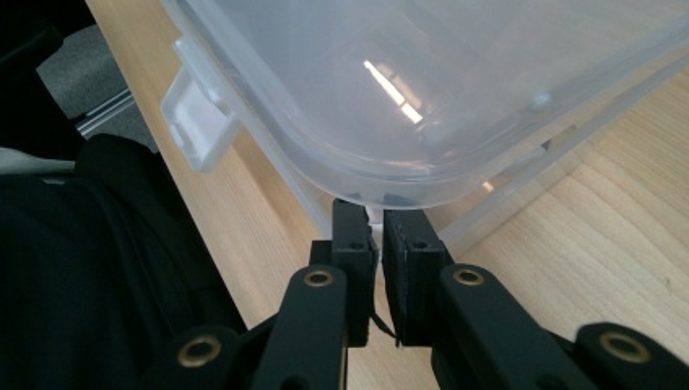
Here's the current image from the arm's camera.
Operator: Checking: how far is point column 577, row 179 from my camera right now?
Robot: Estimated at 22.9 centimeters.
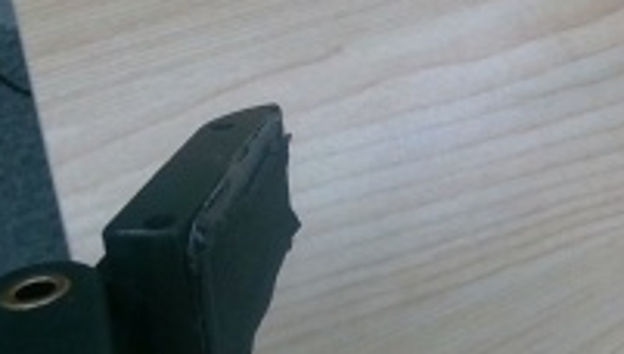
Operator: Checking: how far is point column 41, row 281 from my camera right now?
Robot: Estimated at 7.8 centimeters.
